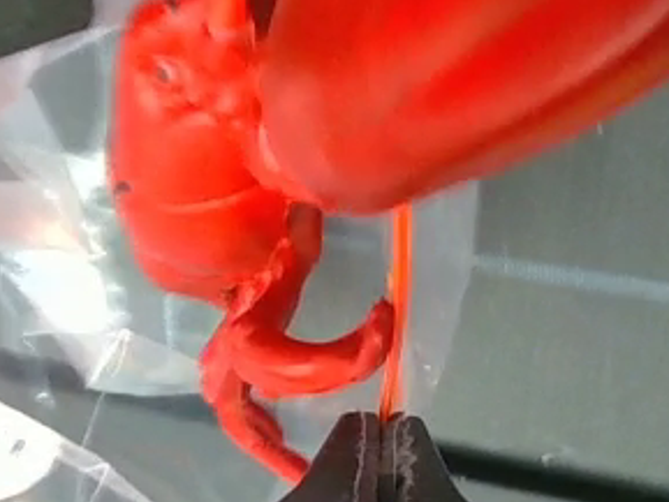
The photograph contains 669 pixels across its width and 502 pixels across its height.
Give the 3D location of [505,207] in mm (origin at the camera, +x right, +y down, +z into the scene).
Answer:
(59, -15, 310)

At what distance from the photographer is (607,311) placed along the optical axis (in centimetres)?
30.5

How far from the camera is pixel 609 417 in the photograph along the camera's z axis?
313 millimetres

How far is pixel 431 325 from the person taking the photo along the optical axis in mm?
328

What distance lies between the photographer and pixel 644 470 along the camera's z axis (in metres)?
0.312

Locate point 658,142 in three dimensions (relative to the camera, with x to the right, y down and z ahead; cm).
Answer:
(10.4, -3.5, 28.6)

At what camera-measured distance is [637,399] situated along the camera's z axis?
0.307 m

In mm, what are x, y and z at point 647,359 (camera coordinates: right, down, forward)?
(107, 37, 303)

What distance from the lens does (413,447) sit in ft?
0.405

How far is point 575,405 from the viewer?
317 mm

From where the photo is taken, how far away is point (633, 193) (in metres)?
0.292

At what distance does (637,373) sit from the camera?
306mm
